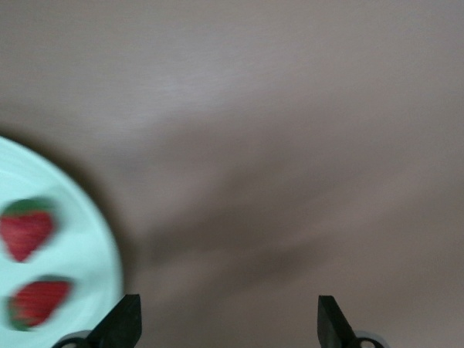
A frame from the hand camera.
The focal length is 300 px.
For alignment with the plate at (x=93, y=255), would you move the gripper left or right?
Left.
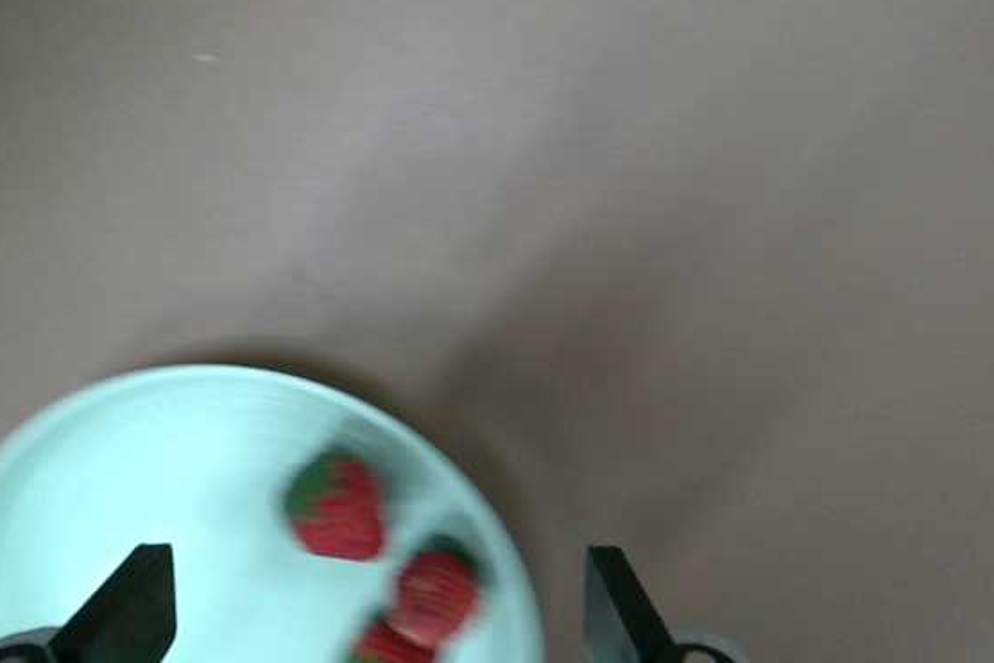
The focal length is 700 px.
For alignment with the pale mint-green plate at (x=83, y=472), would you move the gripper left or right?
Left.
